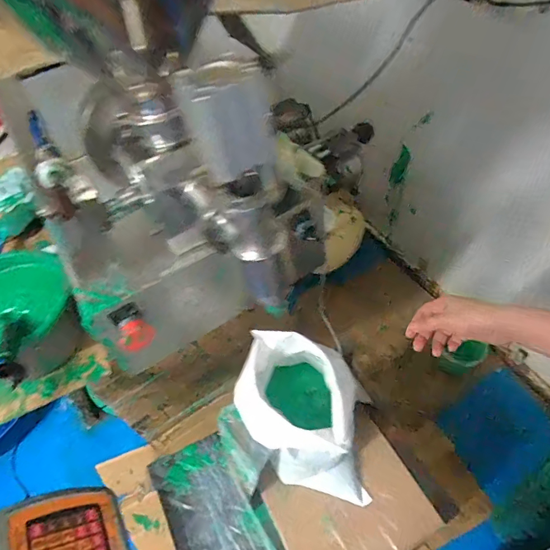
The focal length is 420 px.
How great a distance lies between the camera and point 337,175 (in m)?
1.37

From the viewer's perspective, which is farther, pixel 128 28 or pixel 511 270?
pixel 511 270

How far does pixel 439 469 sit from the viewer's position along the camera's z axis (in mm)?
1128

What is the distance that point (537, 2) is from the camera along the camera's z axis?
74.5cm

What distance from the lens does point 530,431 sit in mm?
1192

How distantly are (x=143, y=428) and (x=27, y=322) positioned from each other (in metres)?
0.54

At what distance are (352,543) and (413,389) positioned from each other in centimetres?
73.3

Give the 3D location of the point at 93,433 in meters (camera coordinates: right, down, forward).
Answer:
(-0.538, 0.469, 1.236)

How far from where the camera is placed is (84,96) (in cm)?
42.8

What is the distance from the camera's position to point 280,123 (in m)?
1.37

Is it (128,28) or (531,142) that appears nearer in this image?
(128,28)

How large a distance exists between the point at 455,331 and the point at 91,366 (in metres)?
0.51

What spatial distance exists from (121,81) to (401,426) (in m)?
1.17

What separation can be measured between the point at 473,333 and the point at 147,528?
0.97m

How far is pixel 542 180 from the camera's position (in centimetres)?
125.1

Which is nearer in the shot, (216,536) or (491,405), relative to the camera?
(216,536)

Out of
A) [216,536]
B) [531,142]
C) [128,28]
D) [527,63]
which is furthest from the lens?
[531,142]

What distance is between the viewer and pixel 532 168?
3.985 ft

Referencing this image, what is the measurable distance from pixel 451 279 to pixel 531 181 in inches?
15.56

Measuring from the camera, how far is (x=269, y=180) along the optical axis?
0.909 ft

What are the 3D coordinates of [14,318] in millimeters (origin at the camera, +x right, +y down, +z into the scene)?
(-360, 61, 576)

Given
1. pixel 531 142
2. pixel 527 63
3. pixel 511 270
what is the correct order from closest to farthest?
1. pixel 527 63
2. pixel 531 142
3. pixel 511 270

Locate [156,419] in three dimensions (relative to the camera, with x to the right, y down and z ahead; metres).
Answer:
(-0.286, 0.348, 1.006)
